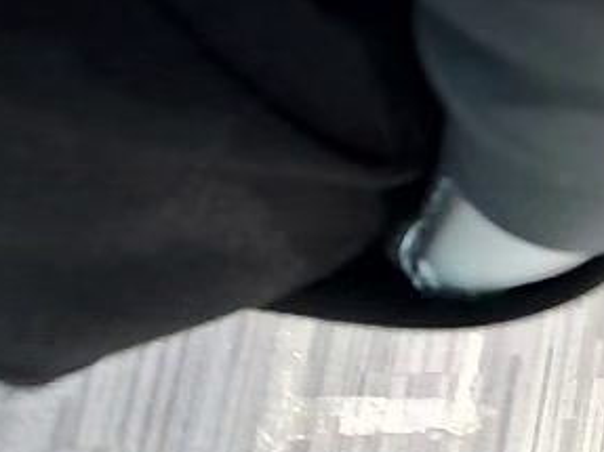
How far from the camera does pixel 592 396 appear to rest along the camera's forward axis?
1324mm

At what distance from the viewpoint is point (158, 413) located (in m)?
0.81

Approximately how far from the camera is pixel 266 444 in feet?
2.94

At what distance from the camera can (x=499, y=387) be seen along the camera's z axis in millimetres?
1143

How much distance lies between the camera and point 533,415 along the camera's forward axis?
3.960ft

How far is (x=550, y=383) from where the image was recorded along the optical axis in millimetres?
1229

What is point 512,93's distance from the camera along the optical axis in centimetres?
8.7

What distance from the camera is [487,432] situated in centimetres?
113.4
